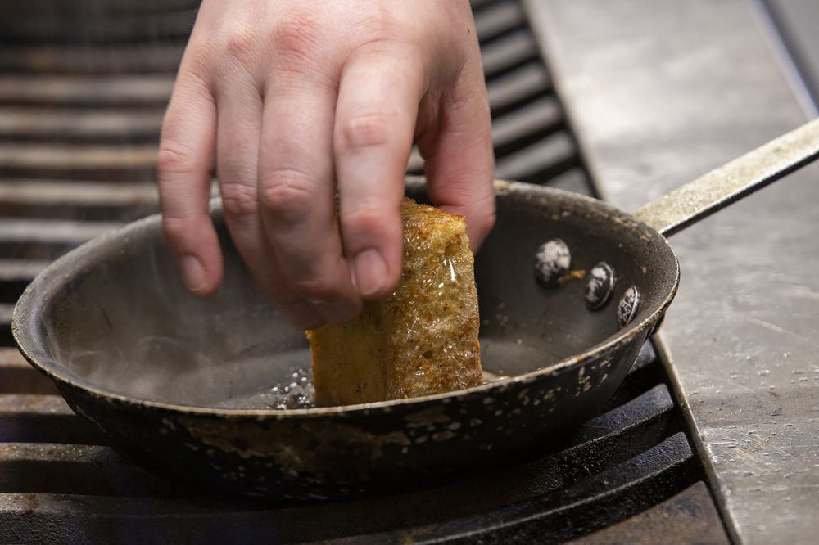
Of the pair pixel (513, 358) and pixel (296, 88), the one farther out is pixel (513, 358).
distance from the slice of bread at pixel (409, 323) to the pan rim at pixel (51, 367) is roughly 11 centimeters
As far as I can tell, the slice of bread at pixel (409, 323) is 39 centimeters from the camera.
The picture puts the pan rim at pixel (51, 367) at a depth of 37 centimeters.
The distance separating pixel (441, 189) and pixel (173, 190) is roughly 10 centimeters.
